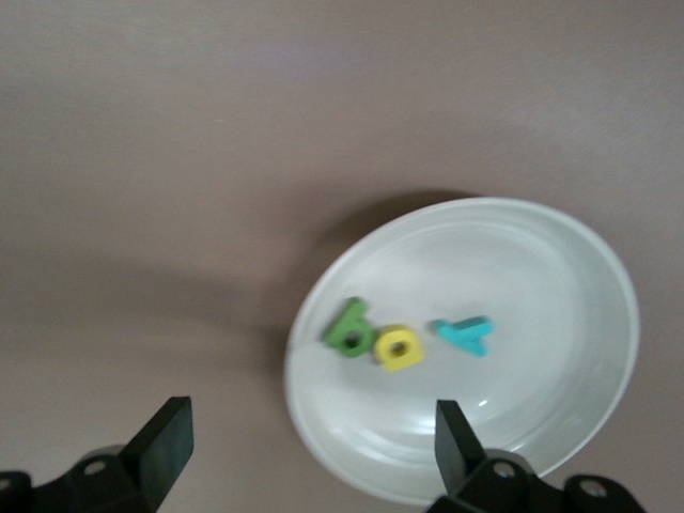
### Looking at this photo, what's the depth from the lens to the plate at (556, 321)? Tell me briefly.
Somewhere near 24.5 centimeters.

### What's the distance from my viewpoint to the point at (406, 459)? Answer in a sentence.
It's roughly 26.7 centimeters from the lens.

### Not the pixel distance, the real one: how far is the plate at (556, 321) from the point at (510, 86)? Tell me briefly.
Just about 13.7 centimeters.

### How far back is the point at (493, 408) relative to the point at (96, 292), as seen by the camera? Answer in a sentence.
The point at (493, 408) is farther by 3.9 centimeters.

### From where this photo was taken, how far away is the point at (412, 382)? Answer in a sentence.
It's about 25.3 centimeters away.

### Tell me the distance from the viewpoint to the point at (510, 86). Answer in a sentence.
I'd say 20.7 centimeters.

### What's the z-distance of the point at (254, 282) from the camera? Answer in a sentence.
That's 23.2 centimeters.

